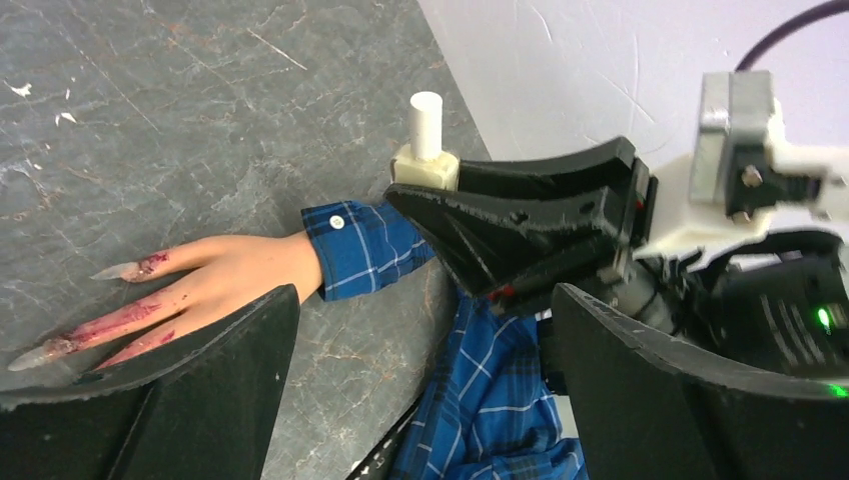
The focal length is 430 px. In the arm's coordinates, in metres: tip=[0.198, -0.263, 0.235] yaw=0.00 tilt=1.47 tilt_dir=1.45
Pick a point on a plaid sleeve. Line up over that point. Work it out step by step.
Plaid sleeve: pixel (372, 249)
Spot straight below the gripper: (172, 390)
Error right in the image: about 0.114 m
Error up in the image: about 0.131 m
Image right, in the arm's axes = (cos(yaw), sin(yaw)) = (cos(0.00), sin(0.00)) = (1.000, 0.000)
Image up, in the arm's axes = (-sin(yaw), cos(yaw)) = (0.000, 1.000)
Move = error right * image right + error up * image up = 0.114 * (1.000, 0.000) + 0.131 * (0.000, 1.000) = (0.114, 0.131) m
Goal = tip + move = (0.198, -0.263) + (0.114, 0.131) = (0.312, -0.132) m
Length of the move = sqrt(0.114^2 + 0.131^2) = 0.174 m
Lined up before the move (within 0.02 m)? 0.174 >= 0.02, so no
